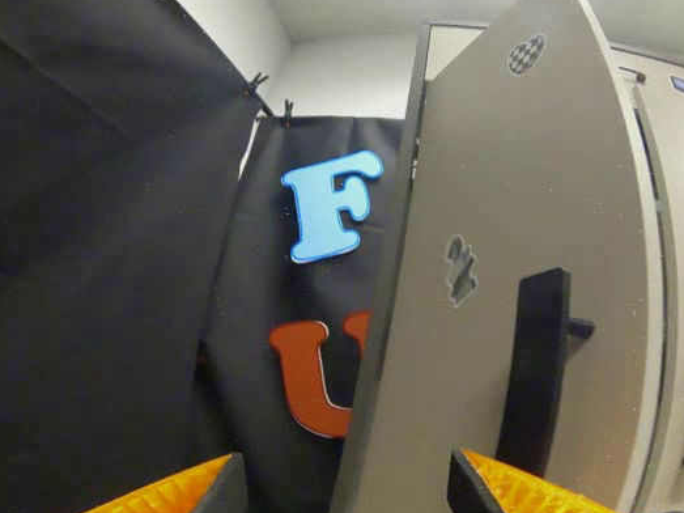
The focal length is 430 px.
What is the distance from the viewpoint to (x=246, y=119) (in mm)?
1164

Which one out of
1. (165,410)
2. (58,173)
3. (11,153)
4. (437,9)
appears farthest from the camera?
(437,9)

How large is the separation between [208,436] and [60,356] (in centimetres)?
45.1

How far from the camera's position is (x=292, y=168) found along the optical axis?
116.3 cm

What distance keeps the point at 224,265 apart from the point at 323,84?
1203 millimetres

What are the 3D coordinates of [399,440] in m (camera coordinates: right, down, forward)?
(0.048, 0.177, 0.326)

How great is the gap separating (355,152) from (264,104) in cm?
38.0

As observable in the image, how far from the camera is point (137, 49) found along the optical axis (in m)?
0.686

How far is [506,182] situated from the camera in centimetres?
30.0

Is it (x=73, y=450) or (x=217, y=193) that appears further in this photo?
(x=217, y=193)

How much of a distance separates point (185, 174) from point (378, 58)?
1314 millimetres

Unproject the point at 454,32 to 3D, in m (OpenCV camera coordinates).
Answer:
(0.153, -0.362, 0.504)

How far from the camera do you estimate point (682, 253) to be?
1.005 feet

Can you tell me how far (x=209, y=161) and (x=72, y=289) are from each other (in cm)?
52.7

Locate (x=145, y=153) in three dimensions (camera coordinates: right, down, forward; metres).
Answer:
(-0.415, -0.248, 0.803)

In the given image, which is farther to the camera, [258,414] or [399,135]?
[399,135]

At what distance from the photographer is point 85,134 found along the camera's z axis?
64.2 centimetres

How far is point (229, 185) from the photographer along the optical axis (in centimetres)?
111.8

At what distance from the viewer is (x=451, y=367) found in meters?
0.300

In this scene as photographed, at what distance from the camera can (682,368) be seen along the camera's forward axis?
264mm

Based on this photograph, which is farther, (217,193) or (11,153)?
(217,193)

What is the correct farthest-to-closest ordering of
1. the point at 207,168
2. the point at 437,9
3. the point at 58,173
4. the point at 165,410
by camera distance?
the point at 437,9, the point at 207,168, the point at 165,410, the point at 58,173

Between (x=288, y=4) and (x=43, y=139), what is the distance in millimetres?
1663
